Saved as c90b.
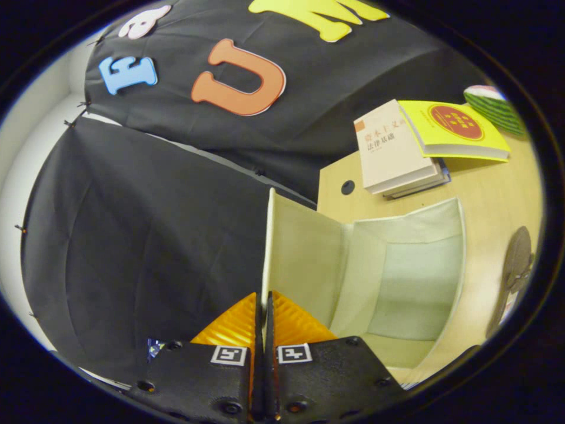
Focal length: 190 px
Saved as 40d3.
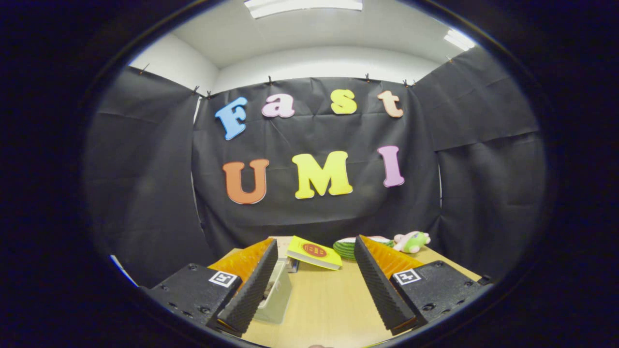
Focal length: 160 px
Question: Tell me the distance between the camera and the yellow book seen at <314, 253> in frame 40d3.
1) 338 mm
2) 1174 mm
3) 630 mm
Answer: 3

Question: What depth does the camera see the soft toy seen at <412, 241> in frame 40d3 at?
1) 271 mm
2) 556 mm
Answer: 2

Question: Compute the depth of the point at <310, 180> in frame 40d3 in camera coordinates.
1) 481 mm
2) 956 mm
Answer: 2

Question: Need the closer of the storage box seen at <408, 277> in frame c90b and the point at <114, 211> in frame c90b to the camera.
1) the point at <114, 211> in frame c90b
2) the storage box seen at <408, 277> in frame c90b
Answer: 2

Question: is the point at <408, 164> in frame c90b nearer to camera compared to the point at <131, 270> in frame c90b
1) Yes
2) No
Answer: 1

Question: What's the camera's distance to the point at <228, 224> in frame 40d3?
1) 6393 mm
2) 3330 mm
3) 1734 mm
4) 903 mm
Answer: 4

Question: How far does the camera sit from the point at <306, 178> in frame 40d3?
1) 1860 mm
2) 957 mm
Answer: 2

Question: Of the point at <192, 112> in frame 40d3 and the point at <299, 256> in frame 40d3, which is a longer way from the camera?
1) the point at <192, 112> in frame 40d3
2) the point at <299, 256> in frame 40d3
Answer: 1

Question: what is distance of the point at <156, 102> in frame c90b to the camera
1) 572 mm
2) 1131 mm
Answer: 1

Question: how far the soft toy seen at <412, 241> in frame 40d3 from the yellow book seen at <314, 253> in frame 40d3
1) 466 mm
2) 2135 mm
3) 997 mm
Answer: 1

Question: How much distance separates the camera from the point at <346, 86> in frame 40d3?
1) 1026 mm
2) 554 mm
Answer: 1

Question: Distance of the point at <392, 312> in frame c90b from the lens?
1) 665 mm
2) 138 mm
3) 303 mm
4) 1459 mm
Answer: 3

